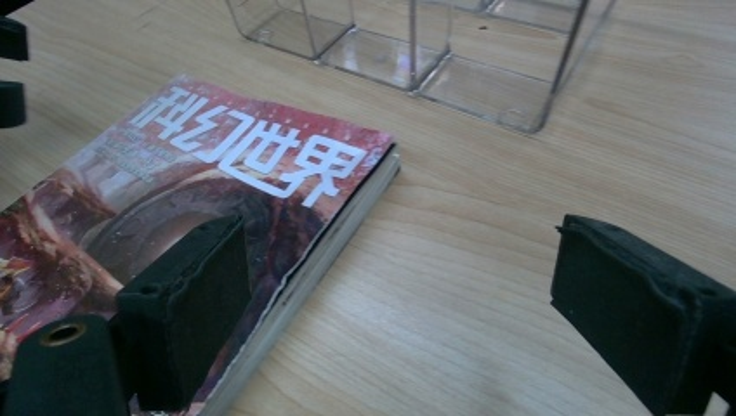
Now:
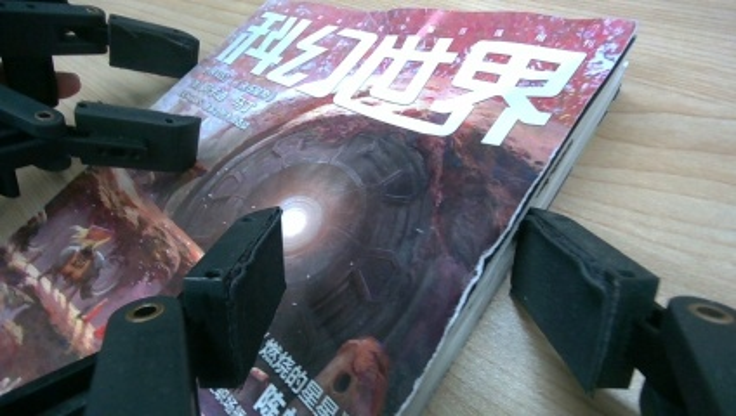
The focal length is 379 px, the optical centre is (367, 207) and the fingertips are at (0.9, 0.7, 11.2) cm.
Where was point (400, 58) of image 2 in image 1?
[266, 138]
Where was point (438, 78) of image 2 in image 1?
[287, 157]
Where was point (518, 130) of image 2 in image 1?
[321, 199]
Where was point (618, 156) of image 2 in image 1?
[391, 213]
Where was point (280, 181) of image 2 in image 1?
[174, 224]
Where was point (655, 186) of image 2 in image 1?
[405, 232]
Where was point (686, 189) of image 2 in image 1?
[420, 234]
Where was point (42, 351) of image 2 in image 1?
out of view
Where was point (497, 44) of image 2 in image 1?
[323, 138]
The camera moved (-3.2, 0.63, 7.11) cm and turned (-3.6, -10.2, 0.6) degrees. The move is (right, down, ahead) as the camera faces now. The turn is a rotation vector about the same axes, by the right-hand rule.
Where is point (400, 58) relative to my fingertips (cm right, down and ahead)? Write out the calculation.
Match in image 1: (266, 138)
Lens distortion: small
Corrected for the turn = (266, 138) rotated by (3.6, 10.2, -0.6) degrees = (334, 116)
Shift in x = 334 - 400 = -66 px
Pixels from centre = 334 - 367 = -33 px
Depth = (focal length * move right - pixels from centre * move ahead) / shift = (379 * (-3.2) - (-33) * 7.11) / (-66) = (-1212.8 - (-234.63)) / (-66) = -978.17 / (-66) = 14.8 cm
Right of the camera = (x - centre x) * depth / focal length = (400 - 367) * 14.8 / 379 = 1.3 cm
Down from the camera = (y - centre y) * depth / focal length = (58 - 207) * 14.8 / 379 = -5.8 cm
From the fingertips = (right, down, depth) - fingertips = (1.3, -5.8, 14.8) - (0.9, 0.7, 11.2) = (0.4, -6.5, 3.6) cm
Between the fingers? no
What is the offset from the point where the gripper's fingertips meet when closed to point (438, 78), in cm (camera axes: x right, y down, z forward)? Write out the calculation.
Match in image 1: (287, 157)
Lens distortion: small
Corrected for the turn = (287, 157) rotated by (3.6, 10.2, -0.6) degrees = (355, 134)
Shift in x = 355 - 438 = -83 px
Pixels from centre = 355 - 367 = -12 px
Depth = (focal length * move right - pixels from centre * move ahead) / shift = (379 * (-3.2) - (-12) * 7.11) / (-83) = (-1212.8 - (-85.32)) / (-83) = -1127.48 / (-83) = 13.6 cm
Right of the camera = (x - centre x) * depth / focal length = (438 - 367) * 13.6 / 379 = 2.5 cm
Down from the camera = (y - centre y) * depth / focal length = (78 - 207) * 13.6 / 379 = -4.6 cm
From the fingertips = (right, down, depth) - fingertips = (2.5, -4.6, 13.6) - (0.9, 0.7, 11.2) = (1.6, -5.3, 2.4) cm
Between the fingers? no
